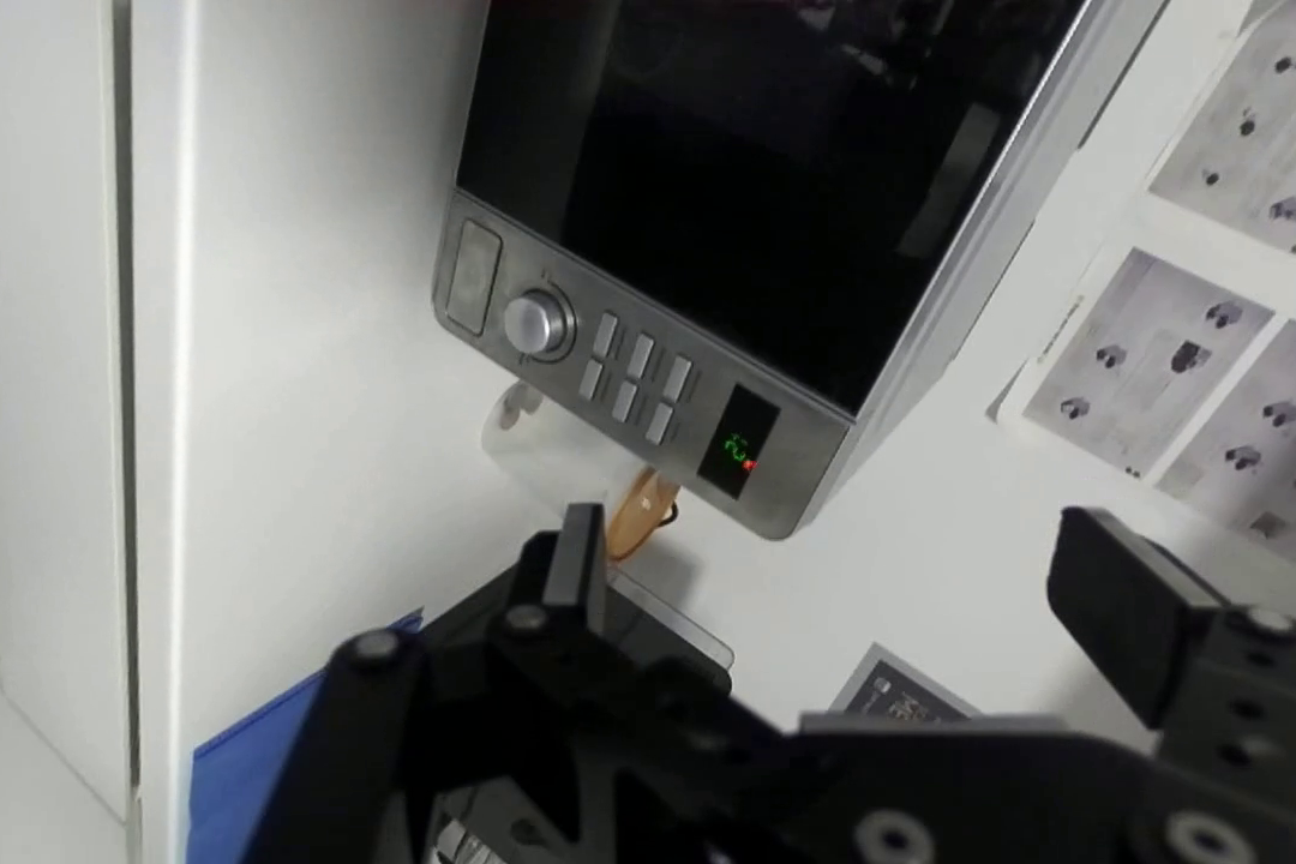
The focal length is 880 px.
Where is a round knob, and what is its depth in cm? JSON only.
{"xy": [533, 313], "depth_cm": 41.2}
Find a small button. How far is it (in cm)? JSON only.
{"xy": [629, 388], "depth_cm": 40.5}
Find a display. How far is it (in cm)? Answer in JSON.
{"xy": [730, 460], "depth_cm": 38.8}
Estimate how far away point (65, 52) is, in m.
0.332
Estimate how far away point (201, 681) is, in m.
0.494
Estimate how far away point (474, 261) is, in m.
0.435
